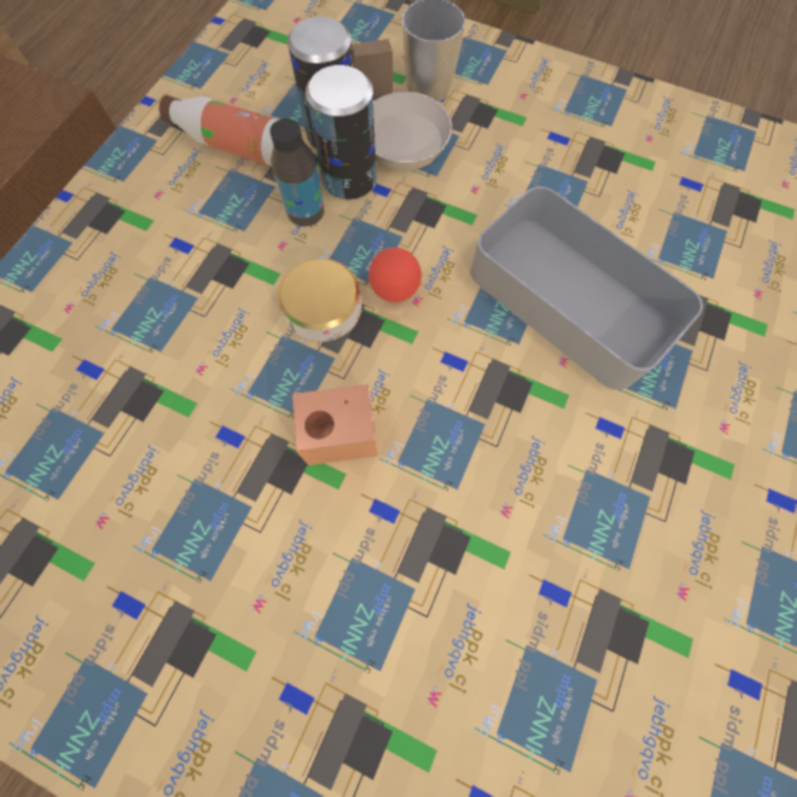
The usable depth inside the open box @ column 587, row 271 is 0.05 m.
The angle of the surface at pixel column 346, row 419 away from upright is 90°.
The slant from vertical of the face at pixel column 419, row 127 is 90°.
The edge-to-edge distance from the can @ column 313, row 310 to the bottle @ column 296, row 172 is 0.07 m.
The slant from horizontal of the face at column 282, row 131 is 0°.
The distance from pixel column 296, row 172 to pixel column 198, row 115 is 0.18 m.
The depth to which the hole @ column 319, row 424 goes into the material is 0.04 m.
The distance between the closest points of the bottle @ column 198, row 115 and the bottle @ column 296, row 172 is 0.04 m.
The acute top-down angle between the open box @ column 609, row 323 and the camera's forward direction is 47°.
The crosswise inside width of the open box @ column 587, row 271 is 0.11 m.
